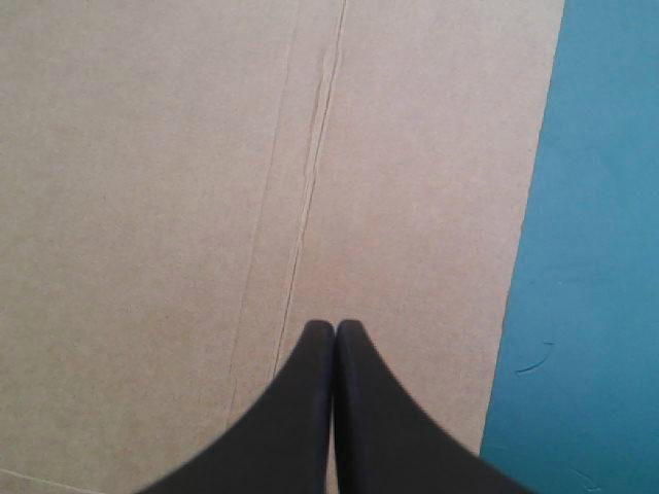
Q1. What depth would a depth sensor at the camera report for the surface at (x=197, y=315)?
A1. about 24.6 cm

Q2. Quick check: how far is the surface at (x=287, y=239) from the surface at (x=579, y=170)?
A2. about 13.7 cm

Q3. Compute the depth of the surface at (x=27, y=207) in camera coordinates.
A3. about 25.6 cm

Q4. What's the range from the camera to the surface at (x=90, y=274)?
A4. about 25.2 cm

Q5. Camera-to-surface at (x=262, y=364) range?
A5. about 24.2 cm

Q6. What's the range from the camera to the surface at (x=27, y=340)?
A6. about 25.3 cm

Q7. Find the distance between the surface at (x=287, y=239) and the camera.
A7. about 24.3 cm

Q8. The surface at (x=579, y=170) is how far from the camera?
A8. about 23.1 cm

